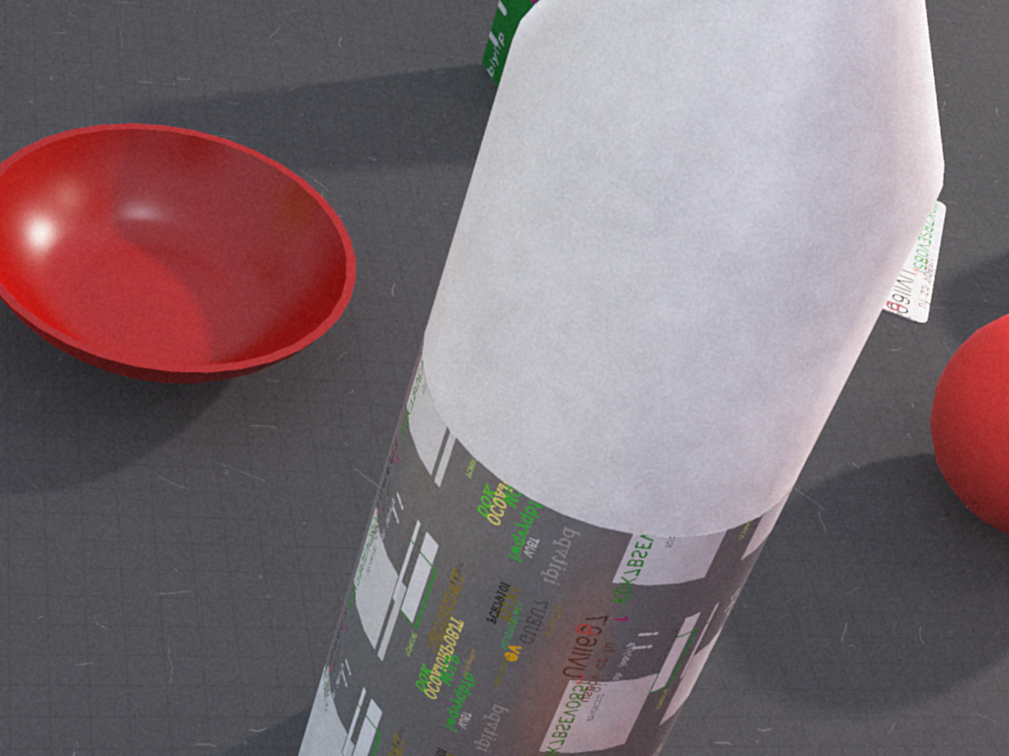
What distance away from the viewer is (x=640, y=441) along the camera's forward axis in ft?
1.25

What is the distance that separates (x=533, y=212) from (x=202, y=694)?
8.82 inches

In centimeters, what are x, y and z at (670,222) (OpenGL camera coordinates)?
(3.0, 2.8, -34.8)

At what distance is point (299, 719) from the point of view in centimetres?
53.7

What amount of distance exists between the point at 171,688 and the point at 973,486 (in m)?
0.27

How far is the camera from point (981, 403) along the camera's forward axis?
63.1 centimetres

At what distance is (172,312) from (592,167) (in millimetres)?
313

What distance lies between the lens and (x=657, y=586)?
1.350 feet

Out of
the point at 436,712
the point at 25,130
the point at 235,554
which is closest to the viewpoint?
the point at 436,712

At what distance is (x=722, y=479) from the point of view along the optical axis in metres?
0.39

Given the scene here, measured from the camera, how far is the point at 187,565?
0.57m

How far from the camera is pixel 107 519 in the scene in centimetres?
57.2

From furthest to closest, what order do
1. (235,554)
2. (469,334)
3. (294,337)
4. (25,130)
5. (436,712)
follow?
1. (25,130)
2. (294,337)
3. (235,554)
4. (436,712)
5. (469,334)

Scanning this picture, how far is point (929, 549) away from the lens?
0.65 meters

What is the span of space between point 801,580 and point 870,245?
0.935 feet

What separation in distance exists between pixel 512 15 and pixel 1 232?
0.24 m

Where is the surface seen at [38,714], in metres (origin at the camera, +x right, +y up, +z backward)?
(-0.123, -0.089, -0.517)

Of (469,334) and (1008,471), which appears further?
(1008,471)

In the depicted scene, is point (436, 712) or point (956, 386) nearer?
point (436, 712)

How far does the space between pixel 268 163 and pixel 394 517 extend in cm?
25.9

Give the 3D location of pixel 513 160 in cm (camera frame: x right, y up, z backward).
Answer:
(0.2, 4.1, -36.9)

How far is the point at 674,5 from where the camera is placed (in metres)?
0.34

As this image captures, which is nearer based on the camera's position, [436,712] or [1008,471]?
[436,712]
